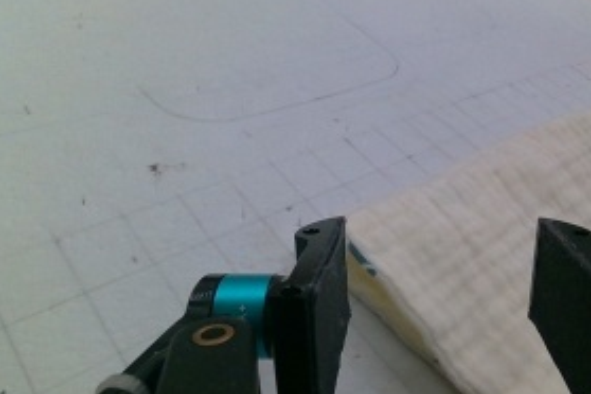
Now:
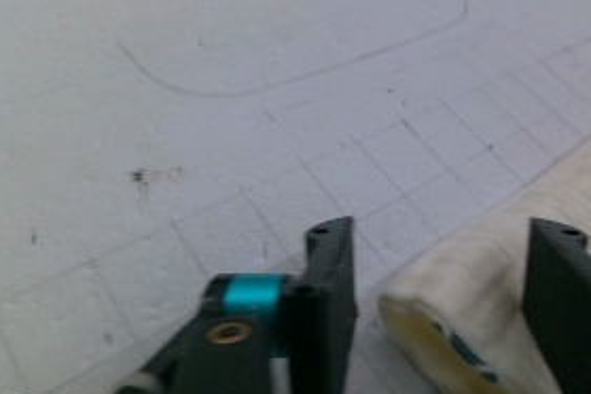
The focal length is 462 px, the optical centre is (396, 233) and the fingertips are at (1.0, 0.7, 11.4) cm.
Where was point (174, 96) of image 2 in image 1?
[179, 120]
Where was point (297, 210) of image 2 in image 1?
[266, 191]
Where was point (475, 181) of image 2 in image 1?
[397, 177]
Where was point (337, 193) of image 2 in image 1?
[296, 182]
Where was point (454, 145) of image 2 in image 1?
[382, 154]
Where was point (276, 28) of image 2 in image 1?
[253, 79]
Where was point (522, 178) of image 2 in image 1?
[431, 175]
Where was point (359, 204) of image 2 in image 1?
[311, 188]
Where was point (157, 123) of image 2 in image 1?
[167, 137]
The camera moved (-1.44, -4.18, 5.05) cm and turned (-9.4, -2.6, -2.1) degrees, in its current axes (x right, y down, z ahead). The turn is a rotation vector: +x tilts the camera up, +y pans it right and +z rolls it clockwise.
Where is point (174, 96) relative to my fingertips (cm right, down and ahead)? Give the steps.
Match in image 1: (179, 120)
Lens distortion: small
With the camera's turn undone = (179, 120) rotated by (9.4, 2.6, 2.1) degrees = (198, 31)
Disparity in y = 31 - 96 = -65 px
Pixels from centre = 31 - 233 = -202 px
Depth = (focal length * move down - pixels from centre * move ahead) / disparity = (462 * (-4.18) - (-202) * 5.05) / (-65) = (-1931.16 - (-1020.1)) / (-65) = -911.06 / (-65) = 14.0 cm
Right of the camera = (x - centre x) * depth / focal length = (174 - 396) * 14.0 / 462 = -6.7 cm
Down from the camera = (y - centre y) * depth / focal length = (96 - 233) * 14.0 / 462 = -4.2 cm
From the fingertips = (right, down, depth) - fingertips = (-6.7, -4.2, 14.0) - (1.0, 0.7, 11.4) = (-7.7, -4.9, 2.6) cm
Between the fingers? no
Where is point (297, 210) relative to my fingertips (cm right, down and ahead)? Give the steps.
Match in image 1: (266, 191)
Lens distortion: small
With the camera's turn undone = (266, 191) rotated by (9.4, 2.6, 2.1) degrees = (288, 109)
Disparity in y = 109 - 210 = -101 px
Pixels from centre = 109 - 233 = -124 px
Depth = (focal length * move down - pixels from centre * move ahead) / disparity = (462 * (-4.18) - (-124) * 5.05) / (-101) = (-1931.16 - (-626.2)) / (-101) = -1304.96 / (-101) = 12.9 cm
Right of the camera = (x - centre x) * depth / focal length = (297 - 396) * 12.9 / 462 = -2.8 cm
Down from the camera = (y - centre y) * depth / focal length = (210 - 233) * 12.9 / 462 = -0.6 cm
From the fingertips = (right, down, depth) - fingertips = (-2.8, -0.6, 12.9) - (1.0, 0.7, 11.4) = (-3.8, -1.3, 1.5) cm
Between the fingers? no
